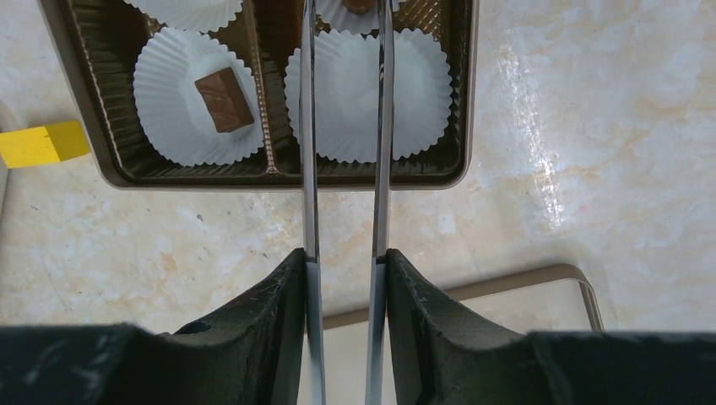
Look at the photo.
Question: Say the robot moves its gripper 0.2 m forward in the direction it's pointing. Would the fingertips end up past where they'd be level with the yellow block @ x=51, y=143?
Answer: yes

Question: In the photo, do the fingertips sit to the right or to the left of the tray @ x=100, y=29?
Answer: right

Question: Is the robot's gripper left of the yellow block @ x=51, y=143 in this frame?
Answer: no

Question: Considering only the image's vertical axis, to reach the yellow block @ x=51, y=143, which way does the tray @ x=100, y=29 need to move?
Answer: down

